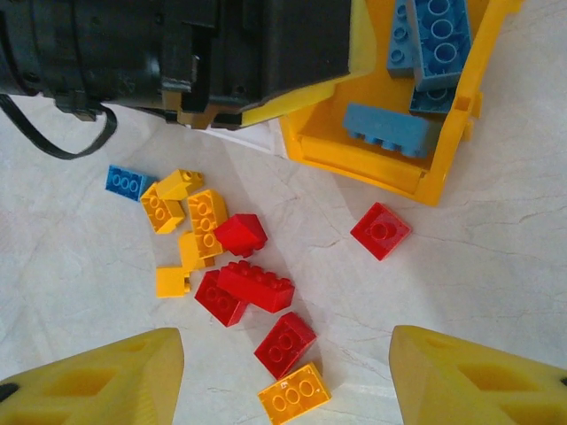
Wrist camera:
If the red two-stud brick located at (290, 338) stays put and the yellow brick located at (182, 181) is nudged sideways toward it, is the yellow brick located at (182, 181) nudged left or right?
Right
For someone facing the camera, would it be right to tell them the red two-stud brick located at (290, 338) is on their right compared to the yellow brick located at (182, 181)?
No
